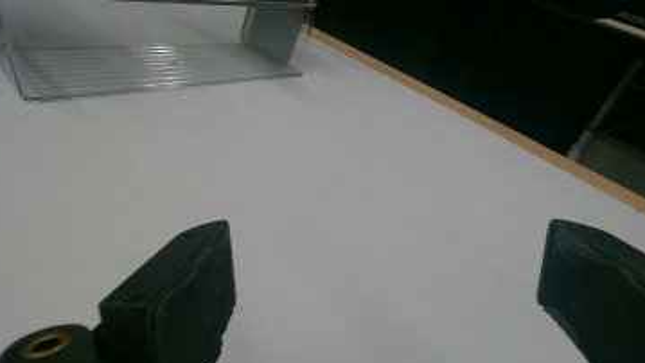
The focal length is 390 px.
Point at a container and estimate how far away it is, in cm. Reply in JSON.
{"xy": [87, 47], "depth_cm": 28.1}
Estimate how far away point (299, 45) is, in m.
0.404
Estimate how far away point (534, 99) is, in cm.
162.0
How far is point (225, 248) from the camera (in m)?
0.088
